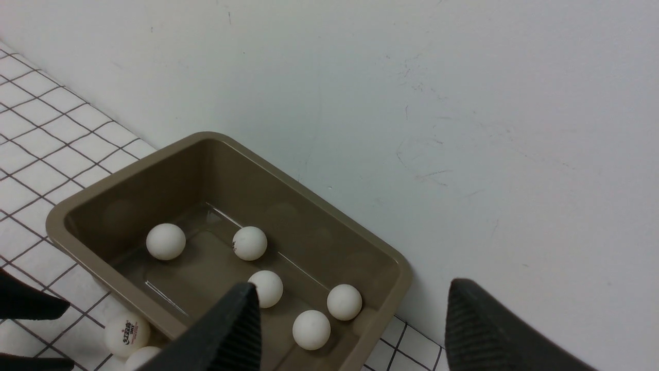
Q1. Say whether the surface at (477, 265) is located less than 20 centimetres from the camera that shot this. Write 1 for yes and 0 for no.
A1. 0

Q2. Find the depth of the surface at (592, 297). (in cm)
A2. 44.6

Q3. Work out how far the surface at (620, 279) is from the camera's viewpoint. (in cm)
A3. 42.4

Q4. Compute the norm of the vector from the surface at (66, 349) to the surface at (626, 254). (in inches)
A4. 20.0

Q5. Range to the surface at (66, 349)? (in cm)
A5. 42.4

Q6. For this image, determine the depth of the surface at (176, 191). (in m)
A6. 0.552

